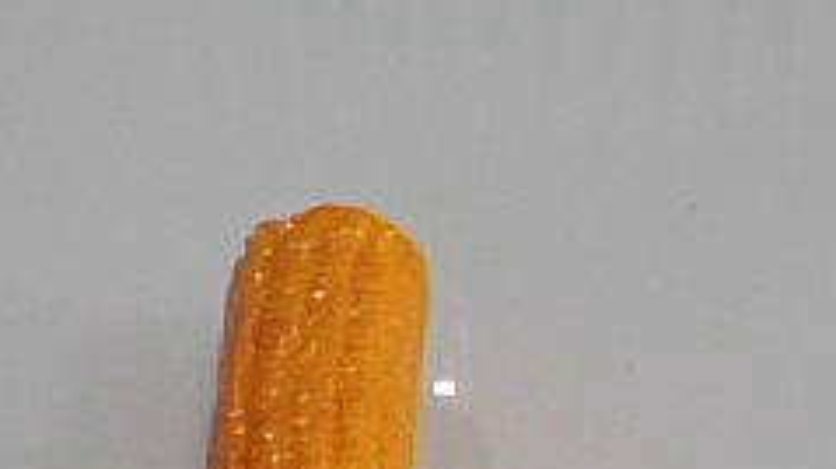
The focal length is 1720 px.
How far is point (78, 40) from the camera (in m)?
0.58
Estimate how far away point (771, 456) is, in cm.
39.3
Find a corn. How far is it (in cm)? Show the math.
Position in the image: (320, 439)
Edges: (216, 432), (418, 451)
Span in the image = √((418 − 216)² + (451 − 432)²) = 203 px
Actual span ≈ 4.0 cm
Depth = focal length × actual span ÷ span in the image = 1720 × 4.0 ÷ 203 = 33.9 cm
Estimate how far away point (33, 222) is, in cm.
47.7
